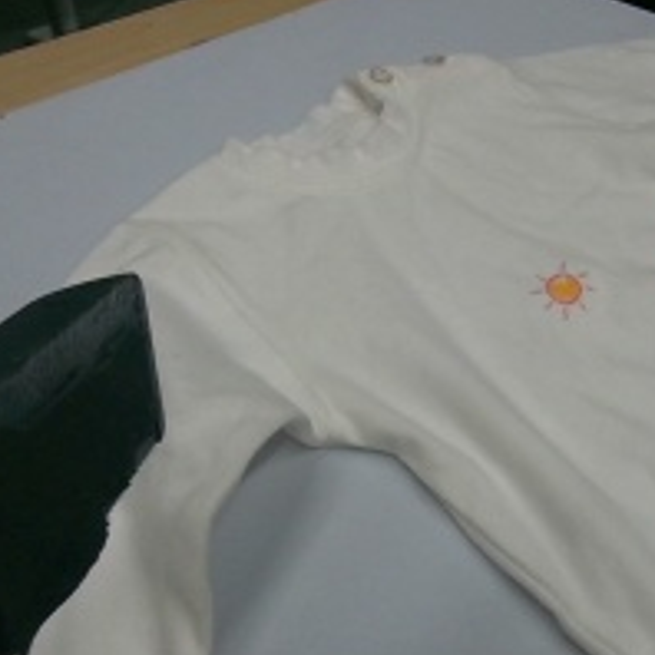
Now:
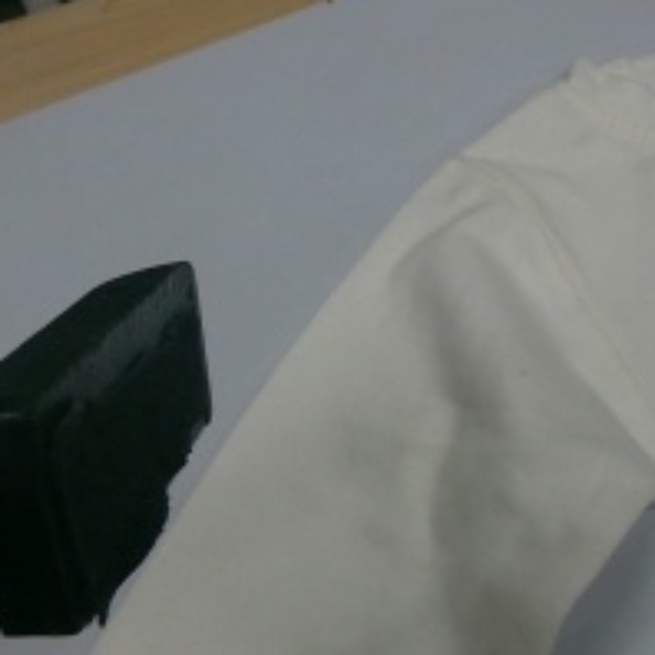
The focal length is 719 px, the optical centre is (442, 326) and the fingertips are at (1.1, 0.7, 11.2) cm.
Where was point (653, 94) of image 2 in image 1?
[291, 156]
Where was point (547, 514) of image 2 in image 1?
[196, 447]
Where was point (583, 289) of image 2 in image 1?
[240, 301]
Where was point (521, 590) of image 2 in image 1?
[181, 506]
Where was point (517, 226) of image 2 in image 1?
[179, 264]
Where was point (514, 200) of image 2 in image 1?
[175, 245]
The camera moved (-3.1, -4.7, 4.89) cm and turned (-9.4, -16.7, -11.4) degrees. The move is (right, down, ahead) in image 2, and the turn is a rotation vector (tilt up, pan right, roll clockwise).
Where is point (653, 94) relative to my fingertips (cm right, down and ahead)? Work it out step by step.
Same point in image 1: (291, 156)
Lens distortion: small
Without the rotation = (291, 156) rotated by (9.4, 16.7, 11.4) degrees = (550, 21)
Parallax in x = 550 - 653 = -103 px
Pixels from centre = 550 - 442 = 108 px
Depth = (focal length * move right - pixels from centre * move ahead) / parallax = (719 * (-3.1) - 108 * 4.89) / (-103) = (-2228.9 - 528.12) / (-103) = -2757.02 / (-103) = 26.8 cm
Right of the camera = (x - centre x) * depth / focal length = (653 - 442) * 26.8 / 719 = 7.9 cm
Down from the camera = (y - centre y) * depth / focal length = (94 - 326) * 26.8 / 719 = -8.6 cm
From the fingertips = (right, down, depth) - fingertips = (7.9, -8.6, 26.8) - (1.1, 0.7, 11.2) = (6.8, -9.3, 15.6) cm
Between the fingers? no
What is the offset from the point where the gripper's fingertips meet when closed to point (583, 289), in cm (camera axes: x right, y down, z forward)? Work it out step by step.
Same point in image 1: (240, 301)
Lens distortion: small
Without the rotation = (240, 301) rotated by (9.4, 16.7, 11.4) degrees = (472, 166)
Parallax in y = 166 - 289 = -123 px
Pixels from centre = 166 - 326 = -160 px
Depth = (focal length * move down - pixels from centre * move ahead) / parallax = (719 * (-4.7) - (-160) * 4.89) / (-123) = (-3379.3 - (-782.4)) / (-123) = -2596.9 / (-123) = 21.1 cm
Right of the camera = (x - centre x) * depth / focal length = (583 - 442) * 21.1 / 719 = 4.1 cm
Down from the camera = (y - centre y) * depth / focal length = (289 - 326) * 21.1 / 719 = -1.1 cm
From the fingertips = (right, down, depth) - fingertips = (4.1, -1.1, 21.1) - (1.1, 0.7, 11.2) = (3.0, -1.8, 9.9) cm
Between the fingers? no
